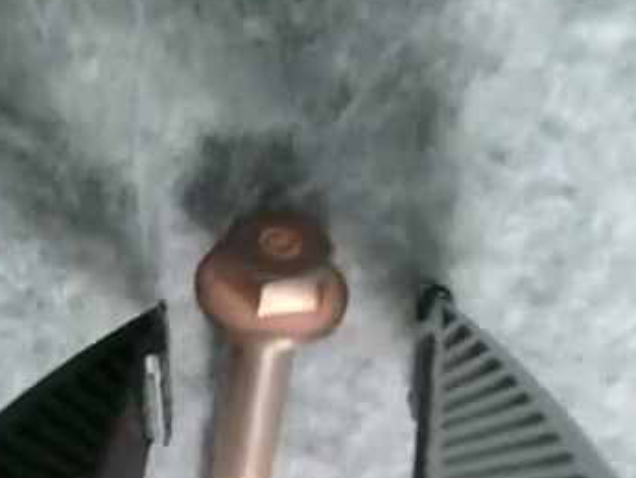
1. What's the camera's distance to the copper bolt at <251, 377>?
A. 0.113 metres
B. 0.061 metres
A. 0.113 metres
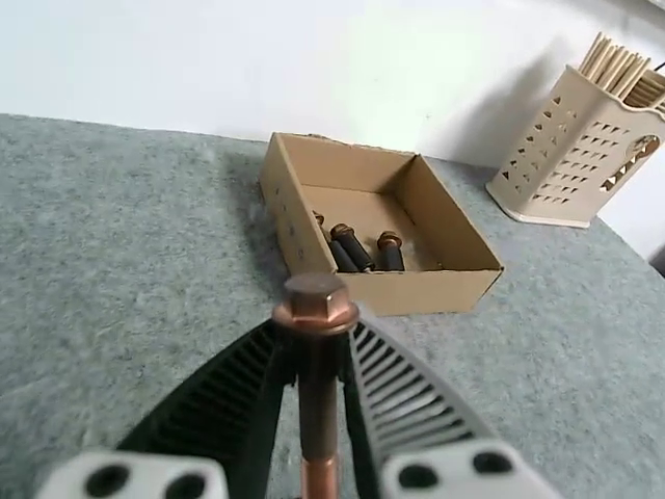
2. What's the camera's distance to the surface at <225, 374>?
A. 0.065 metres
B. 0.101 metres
B. 0.101 metres
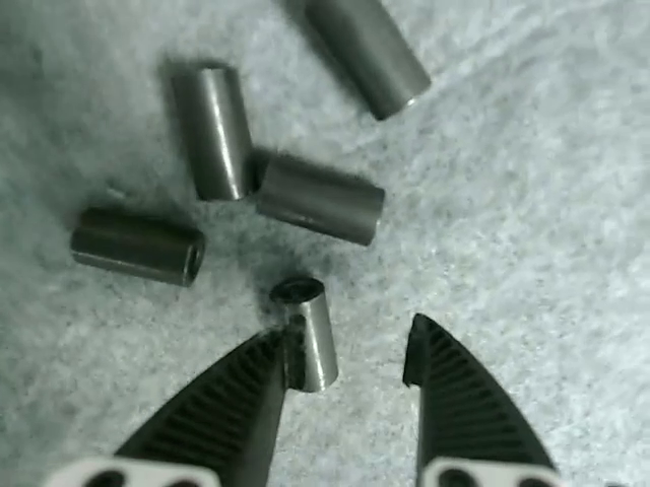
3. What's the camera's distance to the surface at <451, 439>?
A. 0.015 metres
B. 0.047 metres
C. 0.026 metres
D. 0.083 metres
D. 0.083 metres
